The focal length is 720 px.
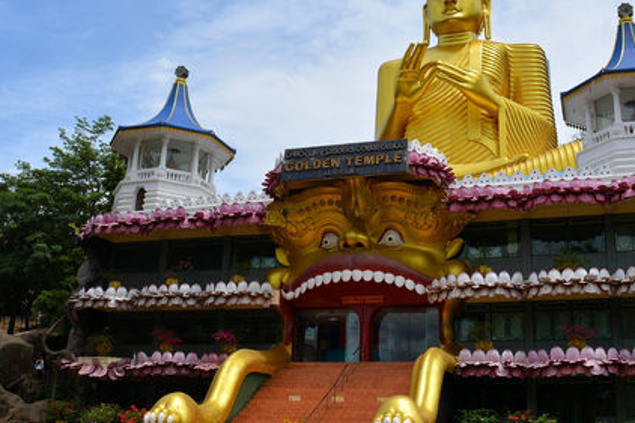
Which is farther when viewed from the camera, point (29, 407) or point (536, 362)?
point (29, 407)

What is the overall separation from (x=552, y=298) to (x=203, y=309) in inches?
519

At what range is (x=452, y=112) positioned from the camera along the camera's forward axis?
101ft

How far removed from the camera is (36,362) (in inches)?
1296

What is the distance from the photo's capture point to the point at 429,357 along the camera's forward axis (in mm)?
20331

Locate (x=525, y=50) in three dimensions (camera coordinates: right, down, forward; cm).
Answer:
(970, -750, 3309)

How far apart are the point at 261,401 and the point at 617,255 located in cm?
1245

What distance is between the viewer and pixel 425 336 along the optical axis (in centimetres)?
2491

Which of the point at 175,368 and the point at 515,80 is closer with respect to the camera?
the point at 175,368

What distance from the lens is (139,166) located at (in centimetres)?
3262

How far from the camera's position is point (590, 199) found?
22.1 meters

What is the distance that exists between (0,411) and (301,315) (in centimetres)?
1188

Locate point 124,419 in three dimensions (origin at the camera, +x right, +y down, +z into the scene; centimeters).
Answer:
(-596, 643, 2283)

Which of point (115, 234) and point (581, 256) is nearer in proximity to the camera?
point (581, 256)

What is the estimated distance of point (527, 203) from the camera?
22832mm

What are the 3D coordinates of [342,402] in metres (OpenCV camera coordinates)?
(0.75, 5.75, 21.69)

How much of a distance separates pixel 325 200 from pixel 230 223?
3.91m

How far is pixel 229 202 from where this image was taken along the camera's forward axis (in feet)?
89.2

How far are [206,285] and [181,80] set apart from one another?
11424 mm

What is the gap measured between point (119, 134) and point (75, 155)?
11.9 meters

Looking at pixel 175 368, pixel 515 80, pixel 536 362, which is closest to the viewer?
pixel 536 362

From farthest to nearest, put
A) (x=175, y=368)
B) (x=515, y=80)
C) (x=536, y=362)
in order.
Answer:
(x=515, y=80) > (x=175, y=368) > (x=536, y=362)

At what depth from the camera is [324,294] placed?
2559 cm
